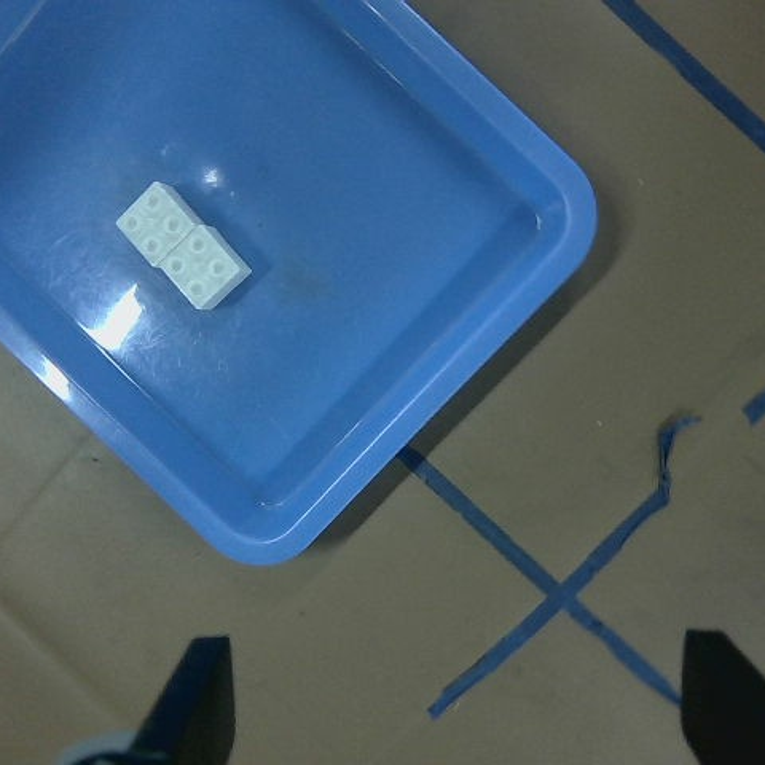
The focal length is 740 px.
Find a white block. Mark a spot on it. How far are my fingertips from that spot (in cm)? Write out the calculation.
Where the fingertips would meet: at (452, 649), depth ≈ 16.0 cm
White block: at (201, 266), depth ≈ 38.6 cm
Ahead = object depth − fingertip depth = 38.6 − 16.0 = 22.6 cm
Right of the fingertips ≈ -11.4 cm
Down from the fingertips ≈ -11.8 cm
Distance = √(ahead² + right² + down²) = √(22.6² + (-11.4)² + (-11.8)²) = 27.9 cm
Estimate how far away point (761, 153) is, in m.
0.364
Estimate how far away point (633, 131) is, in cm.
37.1
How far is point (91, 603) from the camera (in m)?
0.439
